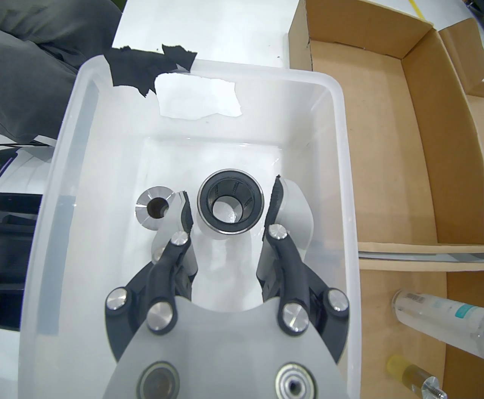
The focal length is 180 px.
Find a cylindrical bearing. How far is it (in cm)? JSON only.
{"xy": [221, 204], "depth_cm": 21.0}
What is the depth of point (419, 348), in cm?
18.8
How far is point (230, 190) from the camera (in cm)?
17.3
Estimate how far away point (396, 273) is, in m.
0.206
